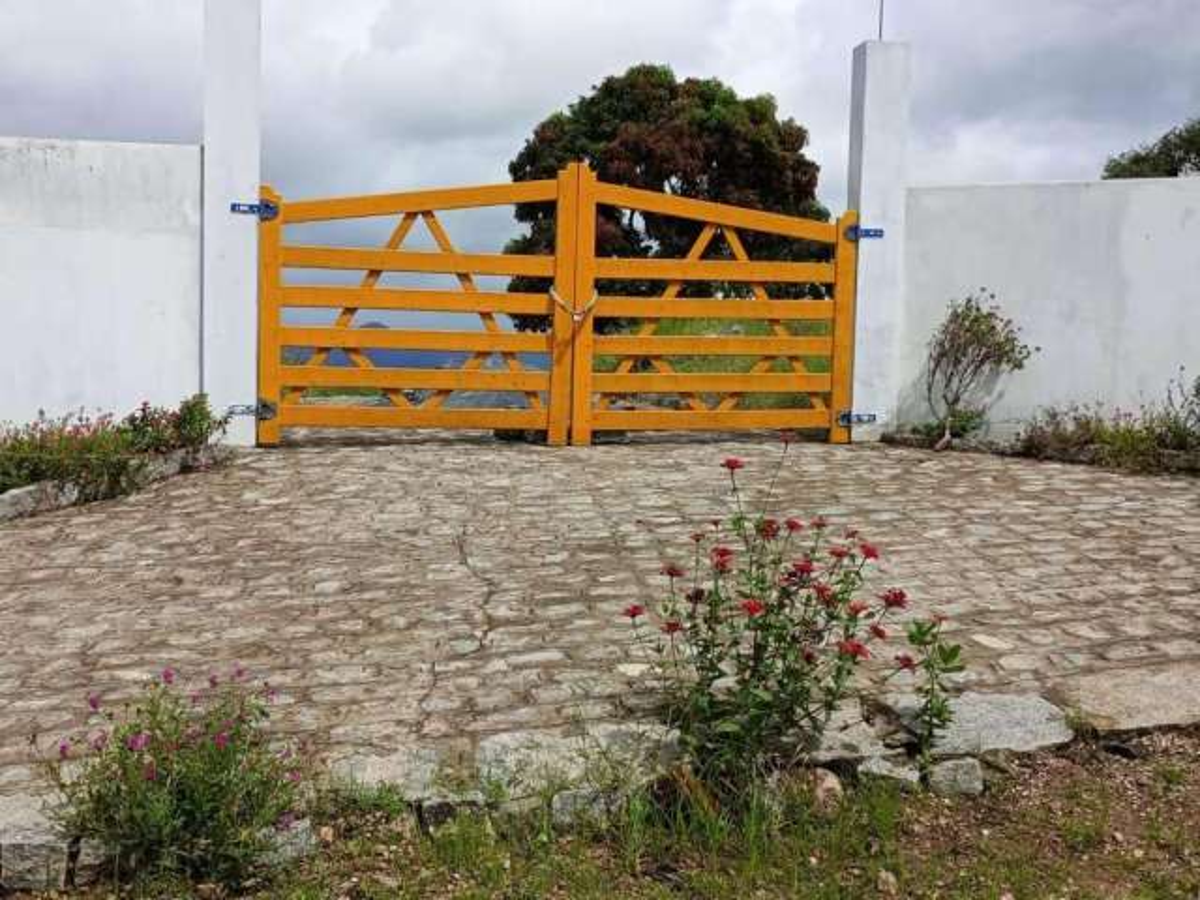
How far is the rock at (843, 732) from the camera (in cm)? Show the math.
Endpoints: (811, 752), (885, 752)
Real size ≈ 22.7 cm
Size in pixels = 885 - 811 = 74 px
Focal length ≈ 1180 px
Distance = focal length × real size / size in pixels = 1180 × 22.7 / 74 = 362.0 cm
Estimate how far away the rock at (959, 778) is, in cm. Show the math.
Endpoints: (928, 776), (983, 776)
Real size ≈ 16.7 cm
Size in pixels = 983 - 928 = 55 px
Distance = focal length × real size / size in pixels = 1180 × 16.7 / 55 = 358.3 cm
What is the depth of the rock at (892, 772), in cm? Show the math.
Endpoints: (858, 764), (920, 784)
Real size ≈ 19.3 cm
Size in pixels = √((920 - 858)² + (784 - 764)²) = 65 px
Distance = focal length × real size / size in pixels = 1180 × 19.3 / 65 = 350.4 cm
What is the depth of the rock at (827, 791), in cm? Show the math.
Endpoints: (822, 767), (822, 811)
Real size ≈ 12.9 cm
Size in pixels = 811 - 767 = 44 px
Distance = focal length × real size / size in pixels = 1180 × 12.9 / 44 = 346.0 cm
